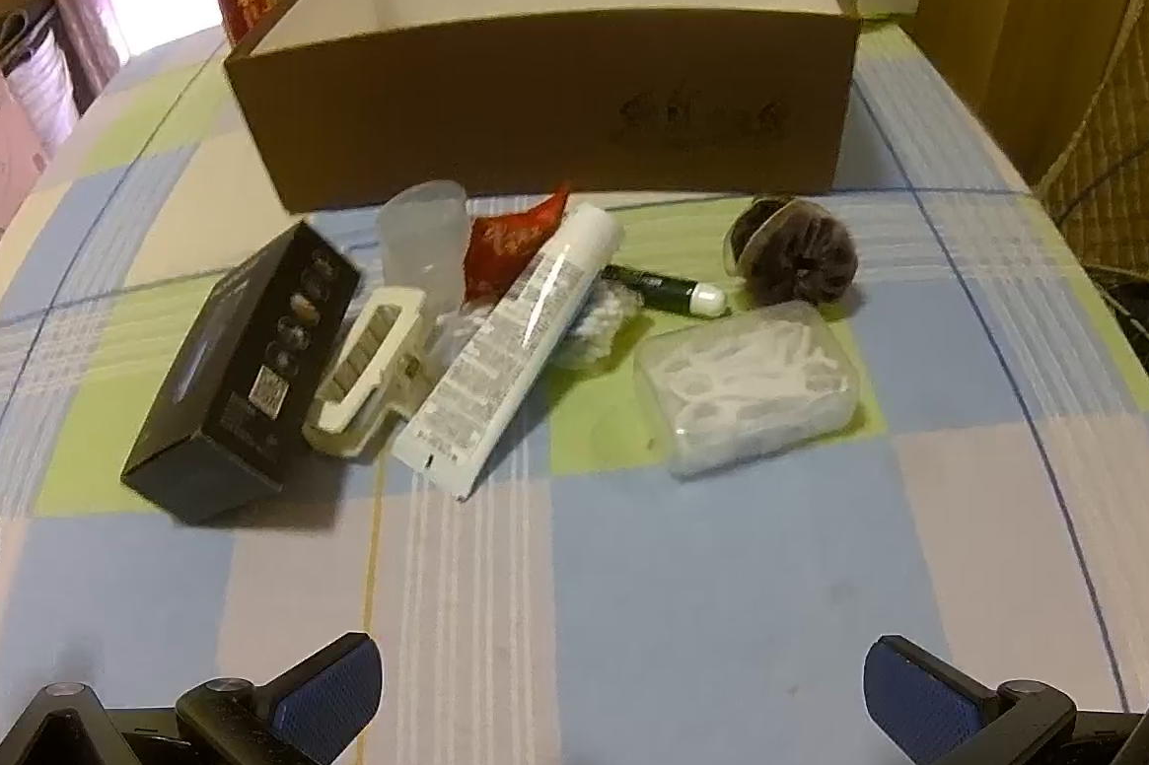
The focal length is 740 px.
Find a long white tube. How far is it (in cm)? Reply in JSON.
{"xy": [518, 345], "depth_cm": 29.9}
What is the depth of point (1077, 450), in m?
0.29
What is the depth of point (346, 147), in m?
0.36
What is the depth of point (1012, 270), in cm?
35.4
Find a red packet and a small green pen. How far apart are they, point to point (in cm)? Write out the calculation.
Red packet: at (513, 242), depth ~ 31.2 cm
Small green pen: at (661, 291), depth ~ 34.0 cm
Difference across the image ~ 6.8 cm
Depth difference = 34.0 - 31.2 = 2.8 cm
Straight-line distance = sqrt(difference across the image**2 + depth difference**2) = sqrt(6.8**2 + 2.8**2) = 7.4 cm
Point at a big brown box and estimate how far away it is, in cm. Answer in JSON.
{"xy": [547, 108], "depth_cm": 34.3}
